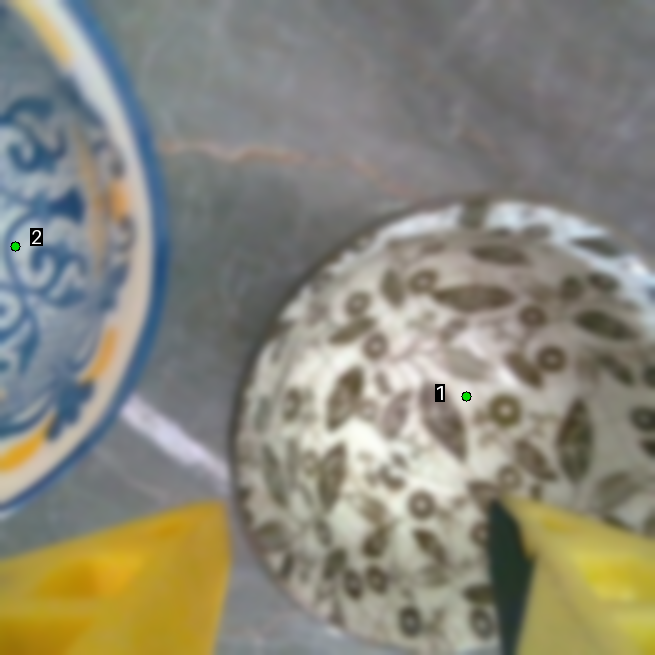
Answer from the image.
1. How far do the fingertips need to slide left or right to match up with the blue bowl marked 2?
82 mm left or so.
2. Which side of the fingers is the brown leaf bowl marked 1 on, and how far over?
My estimate is 36 mm right.
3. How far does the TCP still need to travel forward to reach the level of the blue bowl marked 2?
Around 53 mm to go.
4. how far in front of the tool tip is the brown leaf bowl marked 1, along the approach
It's 80 mm.
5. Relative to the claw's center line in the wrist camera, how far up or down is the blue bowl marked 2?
Target offset 34 mm up.
